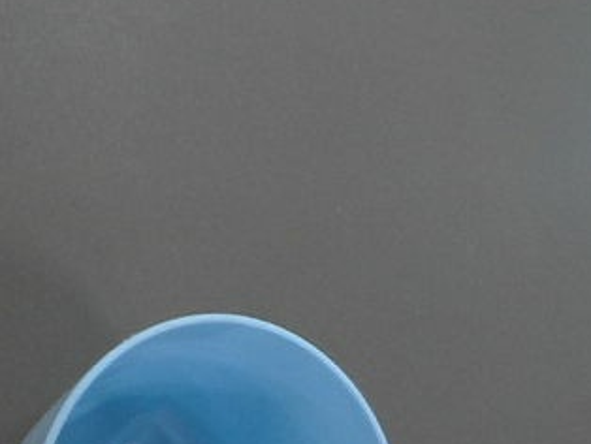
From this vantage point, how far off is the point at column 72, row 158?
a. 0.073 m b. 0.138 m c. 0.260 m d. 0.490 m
c.
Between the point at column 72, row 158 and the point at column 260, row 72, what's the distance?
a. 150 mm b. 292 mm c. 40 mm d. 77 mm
d.
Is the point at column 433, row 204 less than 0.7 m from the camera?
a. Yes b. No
a.
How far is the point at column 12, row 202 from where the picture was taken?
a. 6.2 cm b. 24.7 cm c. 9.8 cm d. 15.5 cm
b.
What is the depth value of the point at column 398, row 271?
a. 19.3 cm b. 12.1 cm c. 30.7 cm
c.
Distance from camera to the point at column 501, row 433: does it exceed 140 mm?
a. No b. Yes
b.
